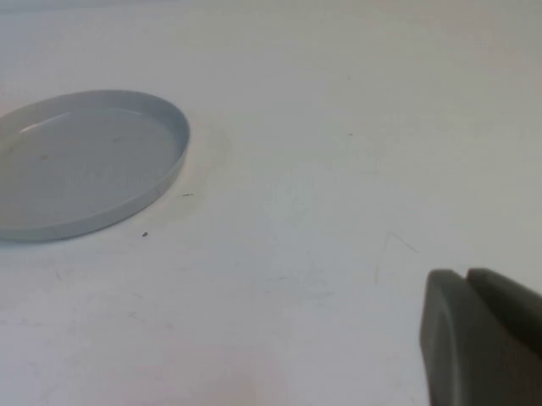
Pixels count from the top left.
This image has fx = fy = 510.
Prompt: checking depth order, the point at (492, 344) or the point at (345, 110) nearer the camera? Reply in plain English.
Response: The point at (492, 344).

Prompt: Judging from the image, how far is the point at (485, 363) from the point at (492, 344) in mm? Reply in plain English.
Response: About 7 millimeters apart.

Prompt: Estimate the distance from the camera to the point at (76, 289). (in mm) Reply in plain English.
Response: 298 millimeters from the camera.

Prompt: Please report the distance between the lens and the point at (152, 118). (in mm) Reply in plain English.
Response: I'd say 439 millimeters.

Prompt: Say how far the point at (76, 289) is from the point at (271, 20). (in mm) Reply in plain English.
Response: Straight line: 431 millimeters.

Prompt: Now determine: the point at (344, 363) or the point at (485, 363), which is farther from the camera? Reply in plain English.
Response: The point at (344, 363) is more distant.

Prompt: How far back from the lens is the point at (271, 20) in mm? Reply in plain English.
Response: Its depth is about 611 millimeters.

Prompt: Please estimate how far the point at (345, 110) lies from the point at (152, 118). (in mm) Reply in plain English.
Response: Close to 166 millimeters.

